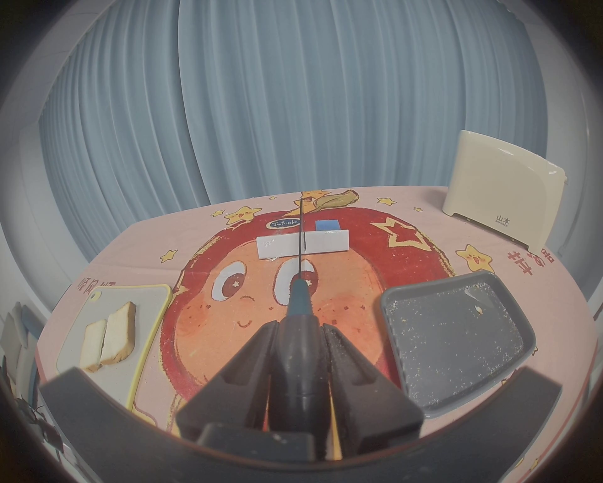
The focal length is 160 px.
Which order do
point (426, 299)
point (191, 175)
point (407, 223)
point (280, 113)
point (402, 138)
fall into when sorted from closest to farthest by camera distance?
1. point (426, 299)
2. point (407, 223)
3. point (280, 113)
4. point (402, 138)
5. point (191, 175)

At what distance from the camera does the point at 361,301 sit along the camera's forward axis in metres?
0.14

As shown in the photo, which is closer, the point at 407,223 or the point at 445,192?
the point at 407,223

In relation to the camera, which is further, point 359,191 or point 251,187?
point 251,187

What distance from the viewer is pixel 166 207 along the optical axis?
951mm

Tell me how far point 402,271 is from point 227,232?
0.900 ft

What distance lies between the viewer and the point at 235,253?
22.4cm

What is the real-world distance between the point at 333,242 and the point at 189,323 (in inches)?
7.27

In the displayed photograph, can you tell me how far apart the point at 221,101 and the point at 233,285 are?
35.89 inches

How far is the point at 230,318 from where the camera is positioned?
5.55 inches

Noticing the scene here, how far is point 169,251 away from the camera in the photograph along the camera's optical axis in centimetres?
25.3

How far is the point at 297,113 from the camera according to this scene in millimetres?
663

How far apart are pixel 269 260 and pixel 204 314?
9.7 centimetres

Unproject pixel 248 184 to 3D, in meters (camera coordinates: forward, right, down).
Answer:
(0.877, -0.304, -0.328)

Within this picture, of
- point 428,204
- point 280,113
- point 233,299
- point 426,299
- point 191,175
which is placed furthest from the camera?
point 191,175

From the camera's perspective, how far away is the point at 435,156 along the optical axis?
2.372ft

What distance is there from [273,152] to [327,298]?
0.82m

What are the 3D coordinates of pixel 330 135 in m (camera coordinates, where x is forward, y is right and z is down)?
(0.717, 0.141, -0.529)

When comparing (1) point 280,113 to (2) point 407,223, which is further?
(1) point 280,113

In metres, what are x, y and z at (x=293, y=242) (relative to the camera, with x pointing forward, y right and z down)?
(0.201, -0.010, 0.000)

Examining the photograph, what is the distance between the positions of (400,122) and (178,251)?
1.09 metres

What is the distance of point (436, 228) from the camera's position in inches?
8.58

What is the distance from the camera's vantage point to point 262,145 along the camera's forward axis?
0.77 meters
